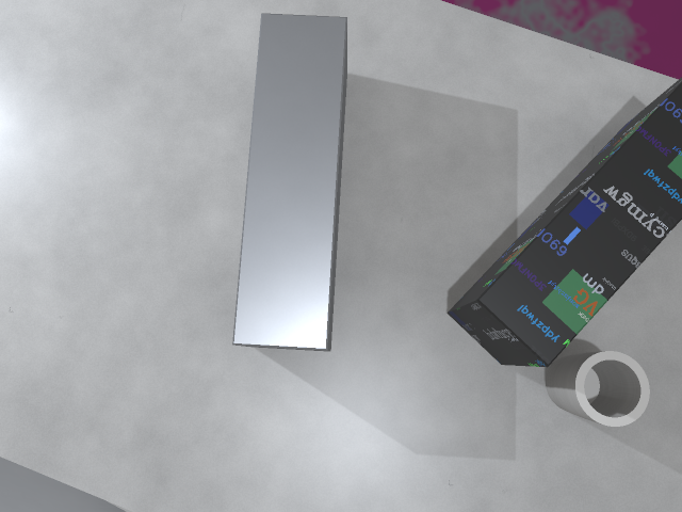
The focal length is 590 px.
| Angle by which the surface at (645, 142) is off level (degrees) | 0 deg |
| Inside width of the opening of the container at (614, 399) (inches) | 1.0 inches |
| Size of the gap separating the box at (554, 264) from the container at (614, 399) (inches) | 0.7 inches |
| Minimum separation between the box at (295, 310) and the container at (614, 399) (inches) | 4.5 inches |
